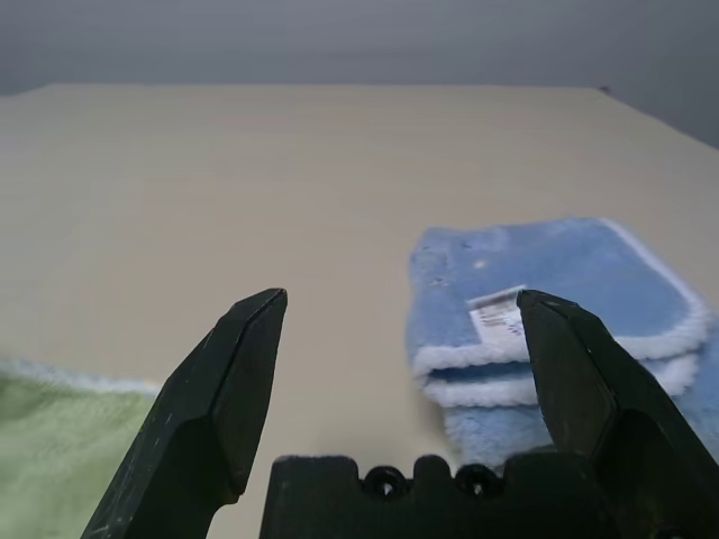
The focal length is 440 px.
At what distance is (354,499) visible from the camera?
0.06 meters

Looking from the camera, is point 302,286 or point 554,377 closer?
point 554,377

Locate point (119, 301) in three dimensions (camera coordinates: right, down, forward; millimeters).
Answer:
(-142, 18, 262)

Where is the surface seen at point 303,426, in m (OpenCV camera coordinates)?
(-0.022, 0.068, 0.193)

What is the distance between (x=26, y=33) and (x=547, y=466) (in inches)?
36.10

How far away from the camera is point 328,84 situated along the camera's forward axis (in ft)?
2.34

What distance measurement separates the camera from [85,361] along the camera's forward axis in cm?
21.7

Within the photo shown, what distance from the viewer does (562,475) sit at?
65 mm

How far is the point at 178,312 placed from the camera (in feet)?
0.83

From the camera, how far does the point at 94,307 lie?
0.26 meters

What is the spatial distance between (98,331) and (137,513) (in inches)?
8.17

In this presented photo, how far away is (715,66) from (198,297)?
2.797ft

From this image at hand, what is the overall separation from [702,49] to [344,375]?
2.648ft

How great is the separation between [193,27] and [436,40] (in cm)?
37.6

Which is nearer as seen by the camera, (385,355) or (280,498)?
(280,498)

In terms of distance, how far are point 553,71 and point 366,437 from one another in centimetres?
70.7

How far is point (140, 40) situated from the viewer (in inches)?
26.85

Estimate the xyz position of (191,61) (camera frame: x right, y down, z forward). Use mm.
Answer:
(-261, -339, 695)

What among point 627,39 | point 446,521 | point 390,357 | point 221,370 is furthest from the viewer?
point 627,39

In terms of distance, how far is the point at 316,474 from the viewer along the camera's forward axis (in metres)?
0.07

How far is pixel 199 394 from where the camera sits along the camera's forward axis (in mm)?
80

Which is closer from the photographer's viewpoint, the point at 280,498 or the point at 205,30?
the point at 280,498

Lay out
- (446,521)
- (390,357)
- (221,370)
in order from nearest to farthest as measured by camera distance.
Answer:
(446,521) → (221,370) → (390,357)
